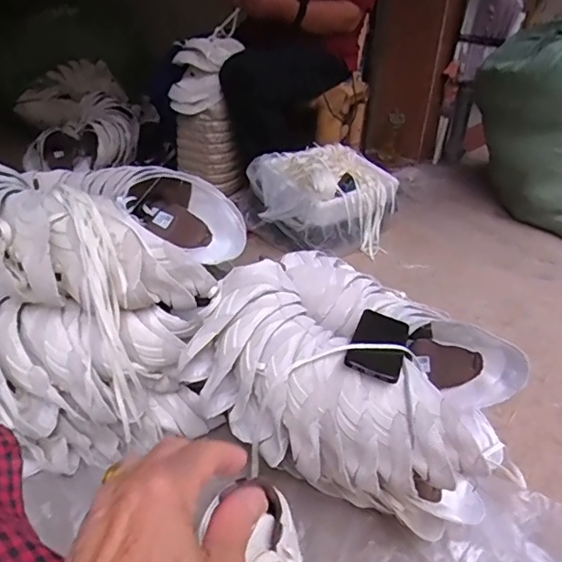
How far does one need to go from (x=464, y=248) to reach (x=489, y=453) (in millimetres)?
829

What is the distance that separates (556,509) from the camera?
2.587ft

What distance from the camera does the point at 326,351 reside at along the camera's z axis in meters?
0.70

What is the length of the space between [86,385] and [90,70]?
163.2cm

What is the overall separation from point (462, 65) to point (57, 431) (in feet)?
5.51

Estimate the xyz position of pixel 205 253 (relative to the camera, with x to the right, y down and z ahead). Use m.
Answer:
(-0.122, -0.045, 0.832)

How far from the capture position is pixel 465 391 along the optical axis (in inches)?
31.74

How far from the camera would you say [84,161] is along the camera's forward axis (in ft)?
5.21

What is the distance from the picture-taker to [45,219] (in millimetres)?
681

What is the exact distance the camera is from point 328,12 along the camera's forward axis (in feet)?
4.53

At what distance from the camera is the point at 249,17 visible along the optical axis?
1.39 meters

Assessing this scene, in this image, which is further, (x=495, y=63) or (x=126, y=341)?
(x=495, y=63)

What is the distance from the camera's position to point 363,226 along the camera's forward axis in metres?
1.36

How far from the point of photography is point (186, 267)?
75.6 centimetres

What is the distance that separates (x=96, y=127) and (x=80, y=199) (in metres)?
0.96

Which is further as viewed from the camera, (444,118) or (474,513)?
(444,118)

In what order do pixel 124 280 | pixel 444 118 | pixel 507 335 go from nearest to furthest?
1. pixel 124 280
2. pixel 507 335
3. pixel 444 118

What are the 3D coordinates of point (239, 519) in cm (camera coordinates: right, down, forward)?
(-2.0, 11.6, 25.1)

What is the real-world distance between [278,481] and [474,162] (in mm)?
1638

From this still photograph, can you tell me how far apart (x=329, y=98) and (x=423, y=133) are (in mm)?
577

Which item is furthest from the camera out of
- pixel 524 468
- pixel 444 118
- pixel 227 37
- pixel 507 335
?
pixel 444 118

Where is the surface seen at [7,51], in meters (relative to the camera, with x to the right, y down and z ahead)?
(-1.091, -0.916, 2.050)

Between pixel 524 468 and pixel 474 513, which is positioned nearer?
pixel 474 513
